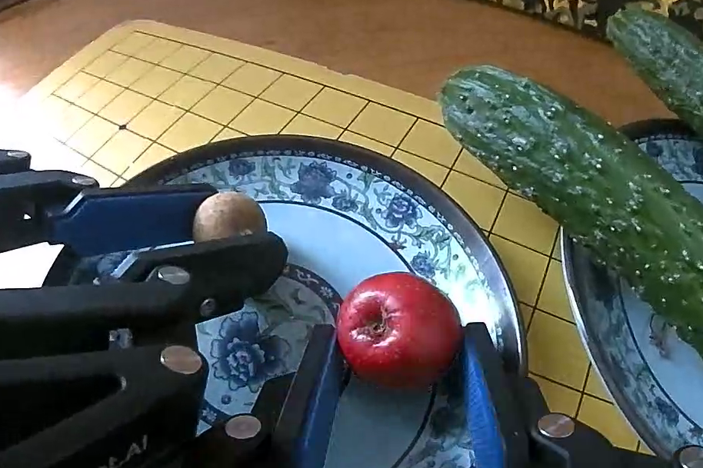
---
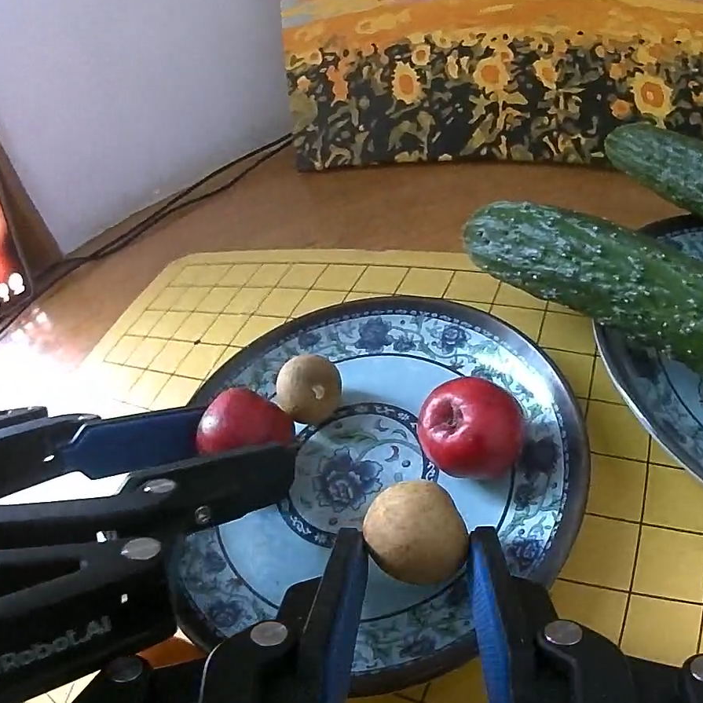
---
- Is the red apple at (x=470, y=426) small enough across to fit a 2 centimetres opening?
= No
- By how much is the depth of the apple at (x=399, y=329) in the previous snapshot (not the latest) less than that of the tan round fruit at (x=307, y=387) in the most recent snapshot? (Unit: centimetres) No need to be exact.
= 6
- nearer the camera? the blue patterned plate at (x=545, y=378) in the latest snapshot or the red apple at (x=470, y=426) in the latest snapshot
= red apple
